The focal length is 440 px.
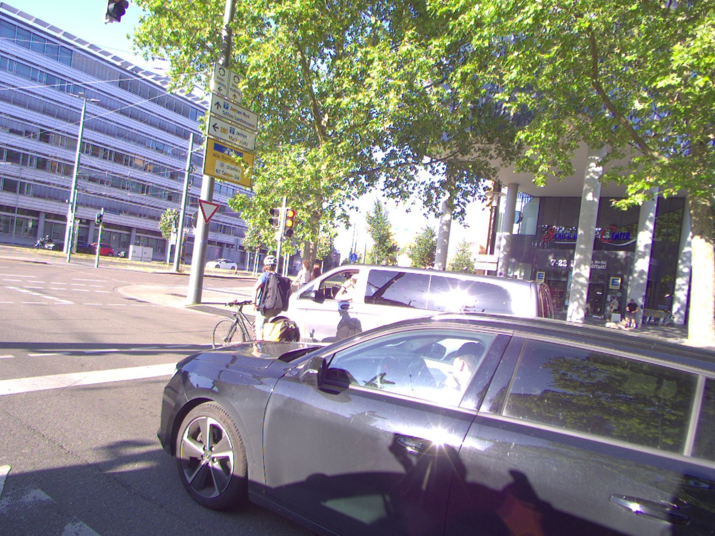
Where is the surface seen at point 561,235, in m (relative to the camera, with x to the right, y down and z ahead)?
(16.01, -2.43, 35.60)

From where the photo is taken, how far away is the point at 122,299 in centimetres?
1409

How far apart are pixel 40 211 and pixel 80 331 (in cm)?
5672

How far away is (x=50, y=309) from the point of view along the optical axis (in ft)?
31.7

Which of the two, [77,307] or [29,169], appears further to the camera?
[29,169]

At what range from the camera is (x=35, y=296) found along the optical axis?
11.7 metres

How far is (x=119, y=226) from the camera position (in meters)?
62.2

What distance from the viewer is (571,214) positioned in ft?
140

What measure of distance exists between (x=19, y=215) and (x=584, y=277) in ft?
197

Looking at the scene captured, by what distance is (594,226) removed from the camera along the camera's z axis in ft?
76.8

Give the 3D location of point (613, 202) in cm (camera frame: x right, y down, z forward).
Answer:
(665, -163, 1186)

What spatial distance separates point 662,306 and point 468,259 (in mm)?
22521

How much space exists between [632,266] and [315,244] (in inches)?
855

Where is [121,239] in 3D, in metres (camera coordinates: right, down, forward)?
(-34.16, -4.01, 62.57)

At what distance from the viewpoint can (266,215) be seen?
15943mm

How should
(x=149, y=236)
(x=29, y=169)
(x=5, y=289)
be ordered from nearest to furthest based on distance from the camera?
(x=5, y=289)
(x=29, y=169)
(x=149, y=236)

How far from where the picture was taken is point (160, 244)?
224ft

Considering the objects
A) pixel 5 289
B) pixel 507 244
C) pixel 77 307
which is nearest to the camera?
pixel 77 307

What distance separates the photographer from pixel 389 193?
2304cm

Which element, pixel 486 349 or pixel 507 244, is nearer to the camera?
pixel 486 349

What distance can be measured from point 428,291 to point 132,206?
65.3 m

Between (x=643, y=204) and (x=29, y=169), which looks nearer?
(x=643, y=204)

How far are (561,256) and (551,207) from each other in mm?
7580
